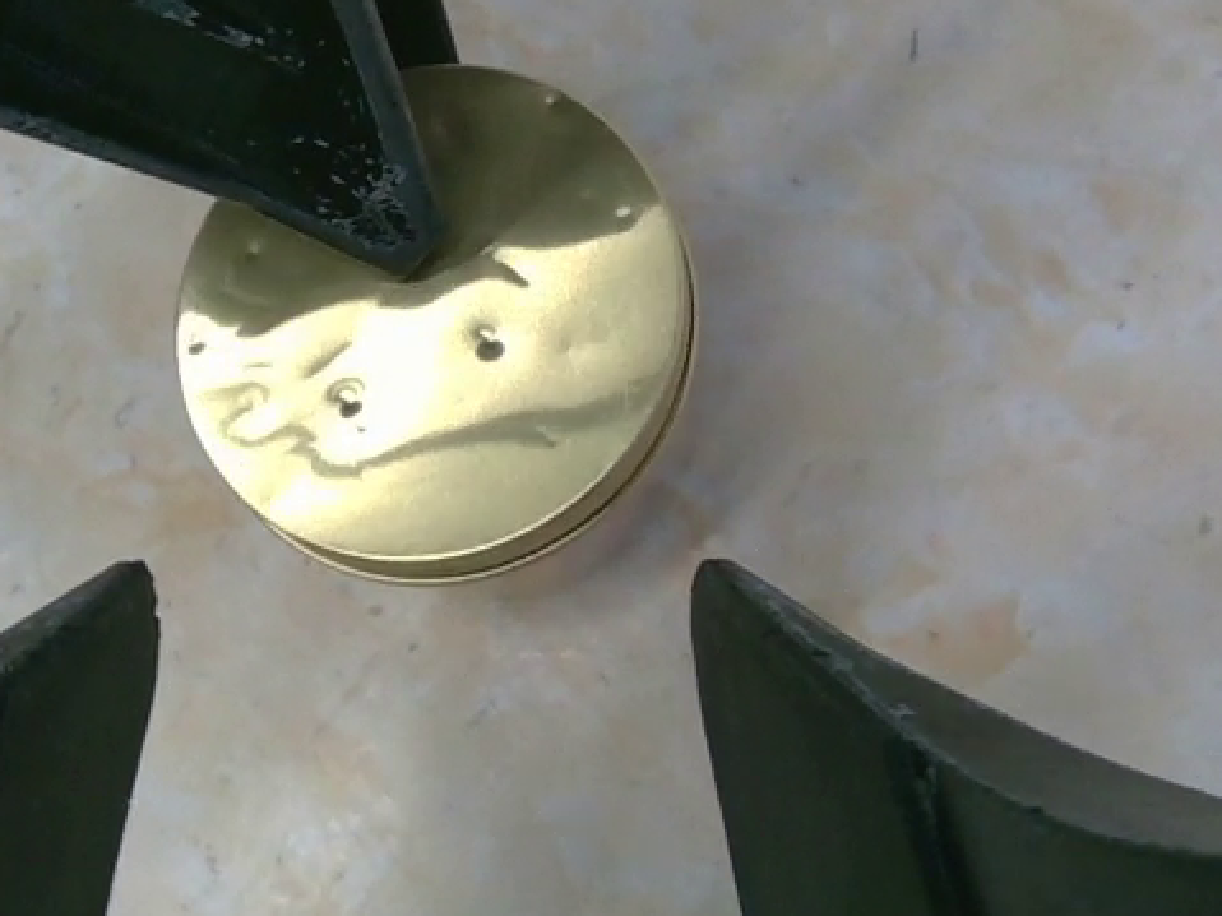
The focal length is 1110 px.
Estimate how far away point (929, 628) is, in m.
0.21
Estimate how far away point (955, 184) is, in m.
0.23
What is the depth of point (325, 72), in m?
0.15
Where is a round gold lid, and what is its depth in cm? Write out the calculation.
Position in the image: (427, 414)
Opposite edges: (231, 484), (656, 188)
Span in pixels = √((656 - 231)² + (484 - 188)²) = 518 px
True span ≈ 7.9 cm
Distance = focal length · true span / span in pixels = 1110 · 7.9 / 518 = 16.9 cm
